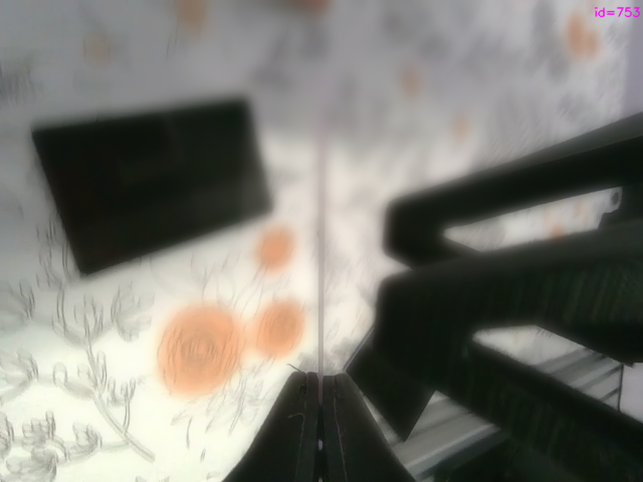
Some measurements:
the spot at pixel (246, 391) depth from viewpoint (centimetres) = 20.0
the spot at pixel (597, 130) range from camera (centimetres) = 10.5
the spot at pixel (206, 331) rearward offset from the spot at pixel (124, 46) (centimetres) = 3.0
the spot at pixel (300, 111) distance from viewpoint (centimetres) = 20.7
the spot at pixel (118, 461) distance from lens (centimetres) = 16.5
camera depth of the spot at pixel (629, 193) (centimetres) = 10.6
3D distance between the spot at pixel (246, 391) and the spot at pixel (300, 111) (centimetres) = 13.3
